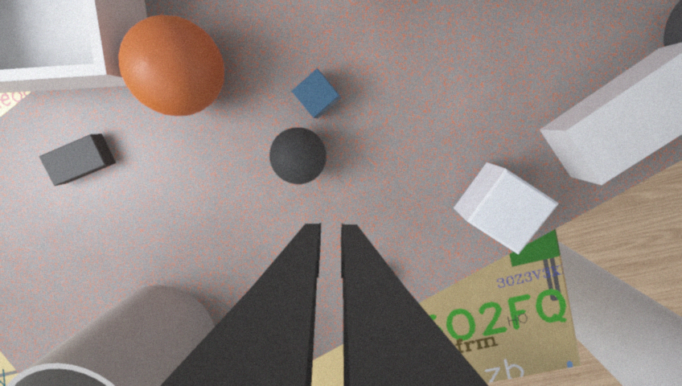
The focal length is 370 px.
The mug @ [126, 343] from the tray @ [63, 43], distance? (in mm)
201 mm
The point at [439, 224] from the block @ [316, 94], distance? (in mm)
121 mm
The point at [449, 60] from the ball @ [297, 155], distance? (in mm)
115 mm
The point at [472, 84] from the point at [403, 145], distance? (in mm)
58 mm
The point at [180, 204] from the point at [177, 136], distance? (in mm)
49 mm
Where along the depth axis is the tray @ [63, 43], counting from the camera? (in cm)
25 cm
